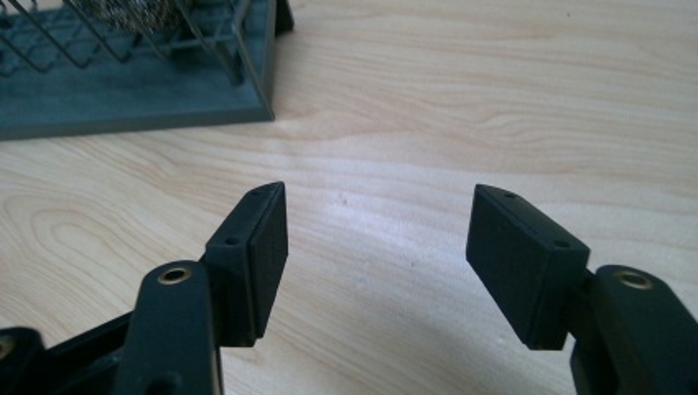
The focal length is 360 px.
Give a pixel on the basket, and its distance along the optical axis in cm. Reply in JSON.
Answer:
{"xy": [140, 102], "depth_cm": 22.5}

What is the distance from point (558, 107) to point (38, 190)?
12.15 inches

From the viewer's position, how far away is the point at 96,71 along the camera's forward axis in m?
0.24

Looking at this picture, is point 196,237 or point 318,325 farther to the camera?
point 196,237

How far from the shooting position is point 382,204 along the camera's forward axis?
0.571 ft

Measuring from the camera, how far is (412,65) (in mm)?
221

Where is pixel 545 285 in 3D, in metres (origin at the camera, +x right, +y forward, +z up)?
(0.040, 0.072, -0.018)

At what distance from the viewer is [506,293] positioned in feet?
0.28

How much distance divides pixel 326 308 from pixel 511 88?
154 mm

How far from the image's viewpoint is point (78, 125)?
0.23 m

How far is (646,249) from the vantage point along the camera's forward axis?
14.3 cm

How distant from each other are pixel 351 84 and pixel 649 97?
15.7 centimetres

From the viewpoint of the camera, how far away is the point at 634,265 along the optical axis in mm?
141

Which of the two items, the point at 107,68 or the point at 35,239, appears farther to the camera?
the point at 107,68

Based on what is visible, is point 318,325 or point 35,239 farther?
point 35,239

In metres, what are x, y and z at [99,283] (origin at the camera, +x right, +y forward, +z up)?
(-0.125, 0.179, -0.044)

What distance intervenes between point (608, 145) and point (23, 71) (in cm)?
36.7

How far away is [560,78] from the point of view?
0.20m
